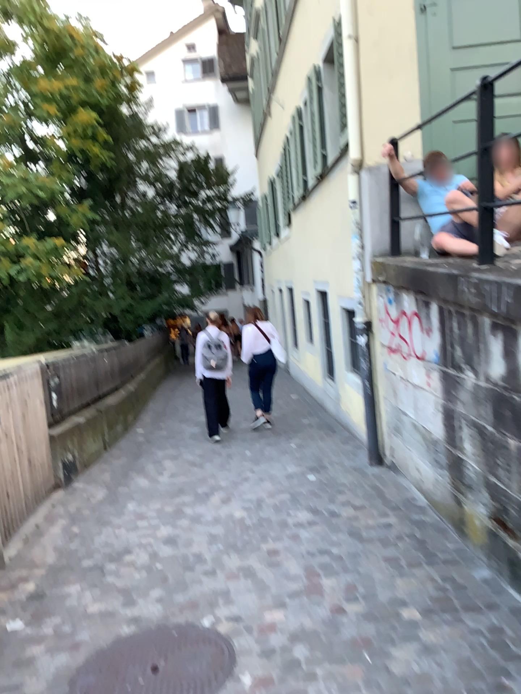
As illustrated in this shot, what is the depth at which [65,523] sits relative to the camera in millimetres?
4637

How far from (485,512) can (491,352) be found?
2.89 ft

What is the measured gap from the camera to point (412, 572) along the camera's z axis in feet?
10.4

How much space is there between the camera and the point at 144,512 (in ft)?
15.5

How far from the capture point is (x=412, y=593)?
9.63ft

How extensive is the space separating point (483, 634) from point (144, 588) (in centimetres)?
185

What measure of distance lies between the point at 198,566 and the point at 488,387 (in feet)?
6.66

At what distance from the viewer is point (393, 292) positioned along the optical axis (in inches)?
177

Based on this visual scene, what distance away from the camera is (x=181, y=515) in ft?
15.0

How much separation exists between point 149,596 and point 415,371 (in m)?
2.29

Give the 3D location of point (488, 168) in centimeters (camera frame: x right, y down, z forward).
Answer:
(122, -91, 307)

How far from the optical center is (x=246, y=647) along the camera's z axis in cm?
264

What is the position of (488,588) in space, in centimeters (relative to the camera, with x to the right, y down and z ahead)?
(115, 125, 290)

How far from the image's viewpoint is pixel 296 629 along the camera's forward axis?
275cm

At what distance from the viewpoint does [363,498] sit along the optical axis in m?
4.46

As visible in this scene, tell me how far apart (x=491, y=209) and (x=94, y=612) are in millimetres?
3032

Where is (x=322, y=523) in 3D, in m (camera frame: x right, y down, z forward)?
(0.45, 1.29, 4.05)
